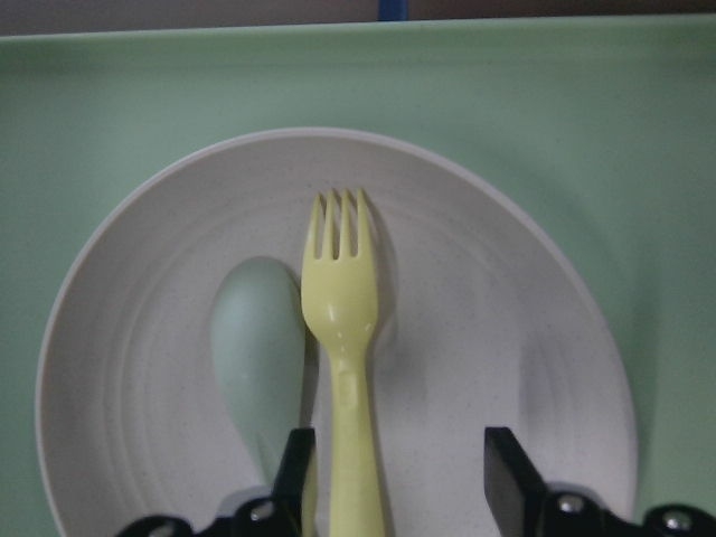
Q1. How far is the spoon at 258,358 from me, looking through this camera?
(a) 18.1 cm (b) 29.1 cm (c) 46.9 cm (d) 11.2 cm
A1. (a) 18.1 cm

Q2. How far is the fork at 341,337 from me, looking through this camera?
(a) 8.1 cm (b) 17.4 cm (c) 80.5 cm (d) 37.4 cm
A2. (b) 17.4 cm

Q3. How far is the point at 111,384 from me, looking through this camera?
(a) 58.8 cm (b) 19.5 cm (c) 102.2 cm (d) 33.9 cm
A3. (b) 19.5 cm

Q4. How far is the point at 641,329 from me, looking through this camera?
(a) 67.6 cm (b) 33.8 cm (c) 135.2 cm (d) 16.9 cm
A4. (d) 16.9 cm

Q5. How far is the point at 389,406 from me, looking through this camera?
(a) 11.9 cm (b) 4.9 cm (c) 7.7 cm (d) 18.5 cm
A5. (d) 18.5 cm

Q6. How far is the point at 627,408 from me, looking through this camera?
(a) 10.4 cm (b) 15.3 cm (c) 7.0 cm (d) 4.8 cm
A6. (b) 15.3 cm

